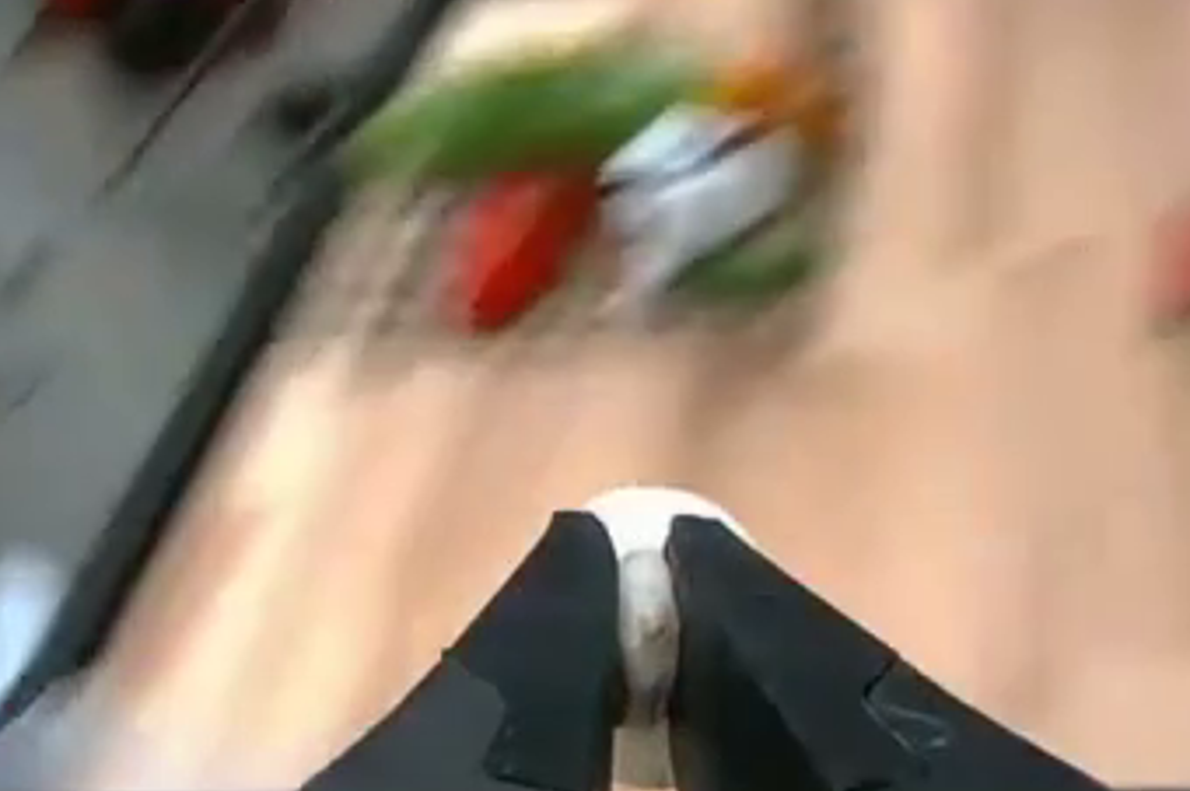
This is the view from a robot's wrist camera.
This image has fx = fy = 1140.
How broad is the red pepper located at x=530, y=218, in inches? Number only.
2.1
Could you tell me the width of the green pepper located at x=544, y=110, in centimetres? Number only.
5.1
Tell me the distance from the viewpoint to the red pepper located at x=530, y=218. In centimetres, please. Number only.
49.4
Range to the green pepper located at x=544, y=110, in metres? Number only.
0.478
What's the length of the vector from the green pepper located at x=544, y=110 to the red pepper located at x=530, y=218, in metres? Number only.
0.047
